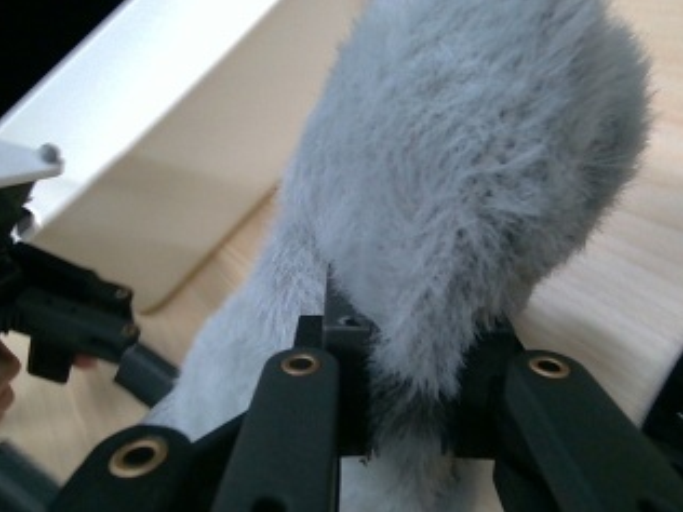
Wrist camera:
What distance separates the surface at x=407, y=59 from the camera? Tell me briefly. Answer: The z-distance from the camera to the surface at x=407, y=59 is 7.7 centimeters.
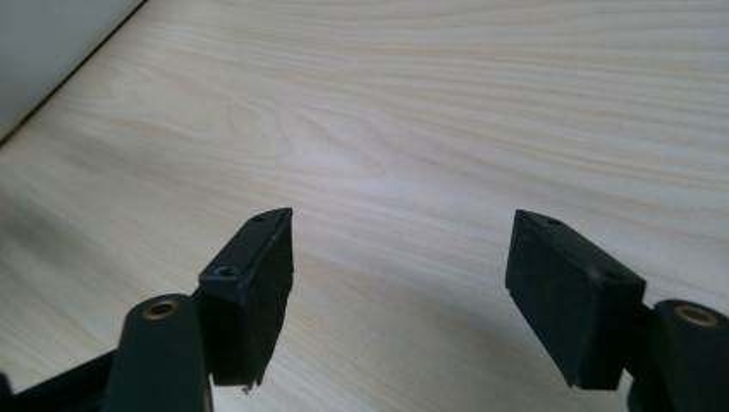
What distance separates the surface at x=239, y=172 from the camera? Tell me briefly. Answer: The z-distance from the camera to the surface at x=239, y=172 is 21.0 centimeters.
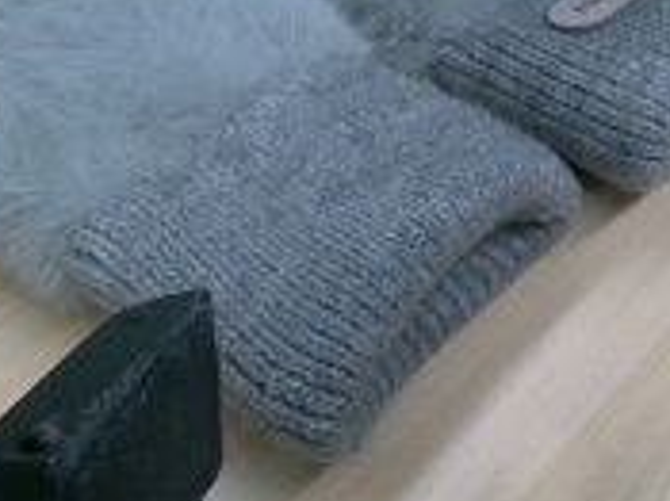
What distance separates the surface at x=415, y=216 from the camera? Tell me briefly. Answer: The z-distance from the camera to the surface at x=415, y=216 is 14.9 centimeters.
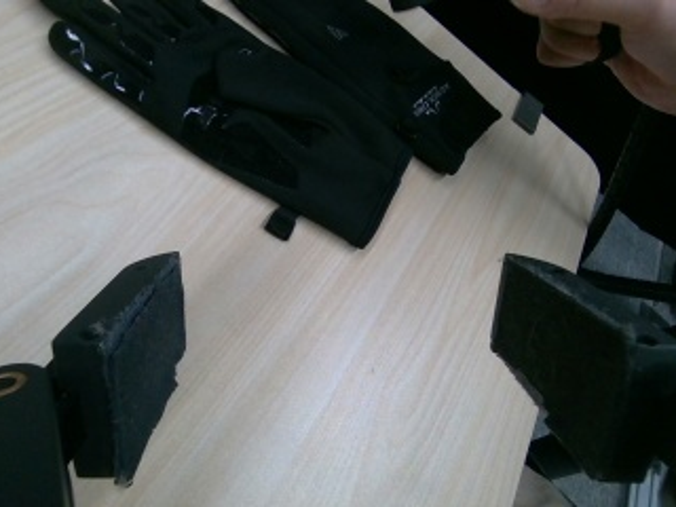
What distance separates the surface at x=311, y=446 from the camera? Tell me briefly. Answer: The z-distance from the camera to the surface at x=311, y=446 is 19.5 centimeters.
